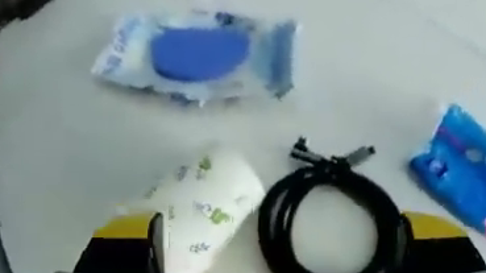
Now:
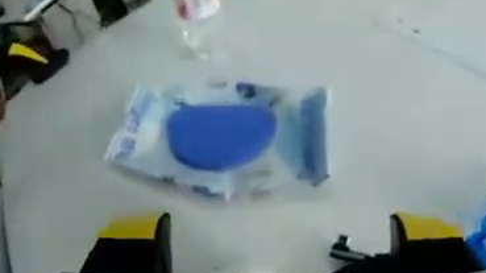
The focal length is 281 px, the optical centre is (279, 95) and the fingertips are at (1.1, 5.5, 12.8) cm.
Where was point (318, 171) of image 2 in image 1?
[283, 83]
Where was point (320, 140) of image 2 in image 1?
[288, 58]
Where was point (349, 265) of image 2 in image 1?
[307, 167]
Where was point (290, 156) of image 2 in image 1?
[260, 72]
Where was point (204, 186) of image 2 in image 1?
[181, 93]
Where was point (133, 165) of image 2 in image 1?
[117, 79]
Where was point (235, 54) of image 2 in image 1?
out of view
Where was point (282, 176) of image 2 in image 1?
[252, 87]
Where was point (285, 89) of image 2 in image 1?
[260, 20]
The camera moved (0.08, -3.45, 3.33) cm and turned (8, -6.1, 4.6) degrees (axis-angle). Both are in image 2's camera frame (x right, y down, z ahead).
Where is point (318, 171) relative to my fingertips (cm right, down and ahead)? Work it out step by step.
Match in image 1: (283, 83)
Lens distortion: small
Corrected for the turn = (283, 83) rotated by (-8, 6.1, -4.6) degrees = (314, 121)
Disparity in y = 121 - 171 = -50 px
Pixels from centre = 121 - 95 = 26 px
Depth = (focal length × move down - pixels from centre × move ahead) / disparity = (281 × (-3.45) - 26 × 3.33) / (-50) = (-969.45 - 86.58) / (-50) = -1056.03 / (-50) = 21.1 cm
Right of the camera ≈ 3.0 cm
Down from the camera ≈ 5.9 cm
Offset = (right, down, depth) - fingertips = (3.0, 5.9, 21.1) - (1.1, 5.5, 12.8) = (1.9, 0.4, 8.3) cm
Would the fingertips close on that exact spot? no
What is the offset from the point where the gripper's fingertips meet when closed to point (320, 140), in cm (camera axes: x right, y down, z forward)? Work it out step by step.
Match in image 1: (288, 58)
Lens distortion: small
Corrected for the turn = (288, 58) rotated by (-8, 6.1, -4.6) degrees = (317, 95)
Disparity in y = 95 - 140 = -45 px
Pixels from centre = 95 - 95 = 0 px
Depth = (focal length × move down - pixels from centre × move ahead) / disparity = (281 × (-3.45) - 0 × 3.33) / (-45) = (-969.45 - 0) / (-45) = -969.45 / (-45) = 21.5 cm
Right of the camera = (x - centre x) × depth / focal length = (320 - 279) × 21.5 / 281 = 3.1 cm
Down from the camera = (y - centre y) × depth / focal length = (140 - 95) × 21.5 / 281 = 3.4 cm
Offset = (right, down, depth) - fingertips = (3.1, 3.4, 21.5) - (1.1, 5.5, 12.8) = (2.0, -2.1, 8.7) cm
Would the fingertips close on that exact spot? no
